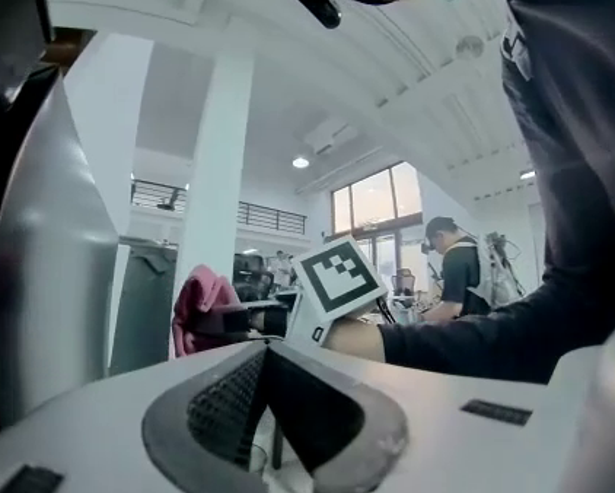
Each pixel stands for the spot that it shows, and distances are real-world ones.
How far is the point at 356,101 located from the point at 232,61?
1.223m

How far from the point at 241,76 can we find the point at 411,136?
2.195 meters

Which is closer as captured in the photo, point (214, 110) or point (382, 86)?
point (214, 110)

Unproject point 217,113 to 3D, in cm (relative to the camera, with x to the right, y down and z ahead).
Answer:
(-41.2, -65.0, 89.4)

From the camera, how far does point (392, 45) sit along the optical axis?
1386 millimetres

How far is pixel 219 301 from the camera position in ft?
0.709

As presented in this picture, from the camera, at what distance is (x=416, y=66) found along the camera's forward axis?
61.52 inches

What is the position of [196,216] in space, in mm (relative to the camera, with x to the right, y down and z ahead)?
(-446, -120, 805)

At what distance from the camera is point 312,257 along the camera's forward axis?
0.211 meters

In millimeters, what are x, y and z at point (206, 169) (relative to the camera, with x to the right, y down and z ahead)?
(-428, -333, 844)

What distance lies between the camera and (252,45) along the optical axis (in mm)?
1071

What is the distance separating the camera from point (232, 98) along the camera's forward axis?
3.118ft

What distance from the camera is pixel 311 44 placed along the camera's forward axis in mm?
1398

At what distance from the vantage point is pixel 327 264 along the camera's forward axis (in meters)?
0.207

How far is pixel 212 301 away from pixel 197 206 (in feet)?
2.401

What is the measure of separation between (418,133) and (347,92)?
4.286 ft

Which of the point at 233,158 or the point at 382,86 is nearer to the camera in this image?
the point at 233,158

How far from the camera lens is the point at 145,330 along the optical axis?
38.02 inches

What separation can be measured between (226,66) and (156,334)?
5.165 feet

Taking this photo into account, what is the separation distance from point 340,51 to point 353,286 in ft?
6.858
